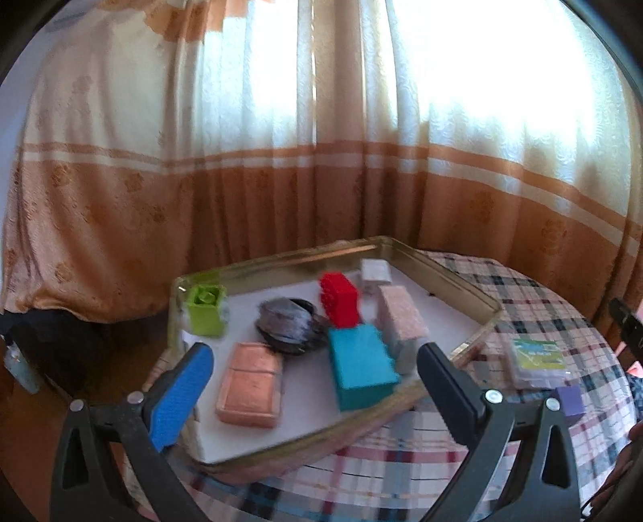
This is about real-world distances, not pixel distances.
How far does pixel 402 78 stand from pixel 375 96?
8.4 centimetres

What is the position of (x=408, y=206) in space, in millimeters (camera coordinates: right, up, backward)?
(218, 159, -527)

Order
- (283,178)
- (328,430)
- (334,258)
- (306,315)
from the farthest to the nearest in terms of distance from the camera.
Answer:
(283,178) → (334,258) → (306,315) → (328,430)

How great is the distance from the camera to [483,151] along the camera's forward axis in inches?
15.49

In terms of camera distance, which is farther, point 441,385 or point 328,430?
point 328,430

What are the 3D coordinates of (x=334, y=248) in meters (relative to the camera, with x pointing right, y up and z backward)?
(0.025, 0.033, -0.311)

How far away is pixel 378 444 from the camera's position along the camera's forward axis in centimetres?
14.3

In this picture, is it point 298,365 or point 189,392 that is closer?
point 189,392

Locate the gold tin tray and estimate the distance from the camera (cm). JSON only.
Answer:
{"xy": [442, 273], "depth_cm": 26.6}

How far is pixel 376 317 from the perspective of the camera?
0.789ft

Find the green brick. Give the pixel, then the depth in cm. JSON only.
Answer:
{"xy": [205, 309], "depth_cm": 20.2}

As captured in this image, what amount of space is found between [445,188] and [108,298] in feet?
3.712

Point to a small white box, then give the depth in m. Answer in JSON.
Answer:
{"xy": [376, 271], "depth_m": 0.295}

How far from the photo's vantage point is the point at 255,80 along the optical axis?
617 millimetres

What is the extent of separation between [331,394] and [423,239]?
45.7cm

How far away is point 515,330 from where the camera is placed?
226 millimetres

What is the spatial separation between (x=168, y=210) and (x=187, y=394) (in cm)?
108.1

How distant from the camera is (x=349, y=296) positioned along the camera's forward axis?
0.190 meters

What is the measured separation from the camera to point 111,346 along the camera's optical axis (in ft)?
2.939

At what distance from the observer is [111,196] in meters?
0.628
